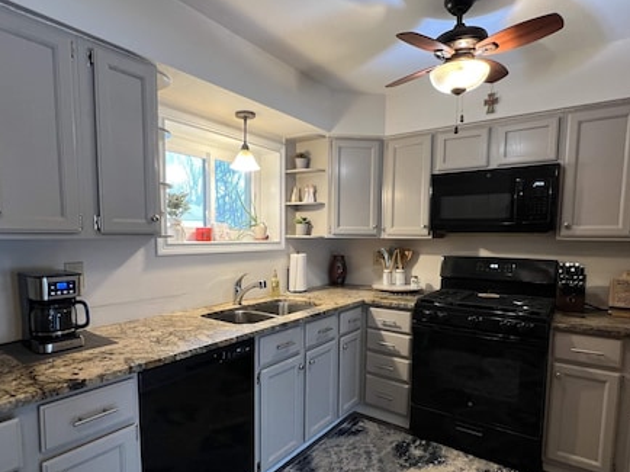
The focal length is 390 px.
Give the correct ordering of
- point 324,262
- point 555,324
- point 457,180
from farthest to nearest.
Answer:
point 324,262 > point 457,180 > point 555,324

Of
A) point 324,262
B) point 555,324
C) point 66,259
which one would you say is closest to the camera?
point 66,259

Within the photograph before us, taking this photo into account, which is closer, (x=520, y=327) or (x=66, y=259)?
(x=66, y=259)

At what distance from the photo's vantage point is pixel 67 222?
152cm

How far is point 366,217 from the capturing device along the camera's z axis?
3096 mm

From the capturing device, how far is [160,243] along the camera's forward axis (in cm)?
221

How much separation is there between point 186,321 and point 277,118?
4.73ft

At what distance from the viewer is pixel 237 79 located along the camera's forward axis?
86.3 inches

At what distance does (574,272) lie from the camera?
2417 mm

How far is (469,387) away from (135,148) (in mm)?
2273

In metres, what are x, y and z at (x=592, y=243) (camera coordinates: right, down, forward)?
(1.86, 0.06, 2.59)

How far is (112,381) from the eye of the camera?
4.29ft

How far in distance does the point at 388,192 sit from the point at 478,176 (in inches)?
26.3

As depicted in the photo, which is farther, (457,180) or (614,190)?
(457,180)

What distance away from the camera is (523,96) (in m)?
2.59

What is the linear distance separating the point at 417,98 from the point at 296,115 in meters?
0.97

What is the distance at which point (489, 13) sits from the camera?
6.65 feet

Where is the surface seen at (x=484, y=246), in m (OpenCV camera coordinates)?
(1.30, 0.09, 2.97)

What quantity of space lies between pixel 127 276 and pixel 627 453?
2797 mm

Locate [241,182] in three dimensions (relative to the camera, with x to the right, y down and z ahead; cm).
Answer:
(-57, -40, 306)

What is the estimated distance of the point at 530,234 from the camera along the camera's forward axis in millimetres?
2769

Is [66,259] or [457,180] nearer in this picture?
[66,259]

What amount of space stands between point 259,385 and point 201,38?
1772 millimetres
